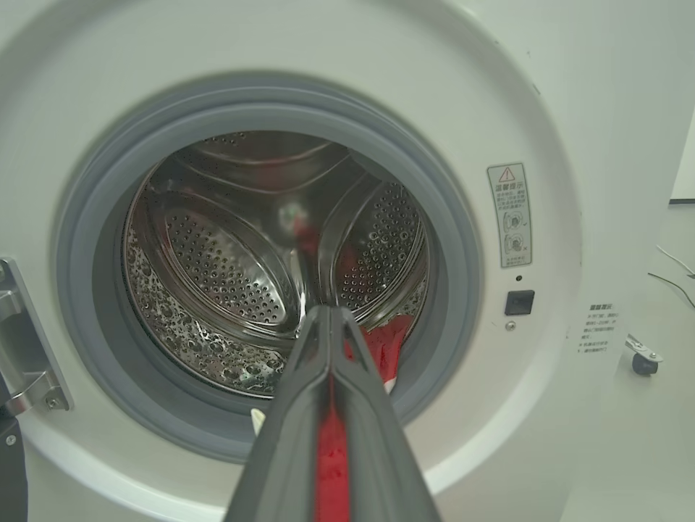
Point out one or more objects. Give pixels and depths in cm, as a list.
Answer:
- steel drum (221, 269): 57.1 cm

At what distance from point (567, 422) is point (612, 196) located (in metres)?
0.202

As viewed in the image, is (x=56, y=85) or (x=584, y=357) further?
(x=584, y=357)

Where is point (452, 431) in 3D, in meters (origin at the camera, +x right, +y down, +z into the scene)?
(0.096, 0.156, 0.331)

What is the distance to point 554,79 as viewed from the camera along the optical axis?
0.678 feet

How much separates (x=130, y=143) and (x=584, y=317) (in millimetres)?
341

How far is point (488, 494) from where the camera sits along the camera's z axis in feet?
1.139

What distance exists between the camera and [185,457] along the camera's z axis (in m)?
0.310

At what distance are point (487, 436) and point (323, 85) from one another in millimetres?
321

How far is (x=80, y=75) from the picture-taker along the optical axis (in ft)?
0.611

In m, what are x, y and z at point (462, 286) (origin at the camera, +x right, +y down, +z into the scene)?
(0.086, 0.019, 0.270)

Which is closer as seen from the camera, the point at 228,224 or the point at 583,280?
the point at 583,280

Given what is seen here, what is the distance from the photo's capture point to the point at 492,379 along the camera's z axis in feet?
1.025

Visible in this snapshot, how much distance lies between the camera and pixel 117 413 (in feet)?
0.925

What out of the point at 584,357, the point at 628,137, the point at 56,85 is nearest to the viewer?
the point at 56,85

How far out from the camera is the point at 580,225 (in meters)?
0.248

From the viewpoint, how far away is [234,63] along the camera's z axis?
0.640ft

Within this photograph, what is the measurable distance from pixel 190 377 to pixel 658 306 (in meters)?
1.452
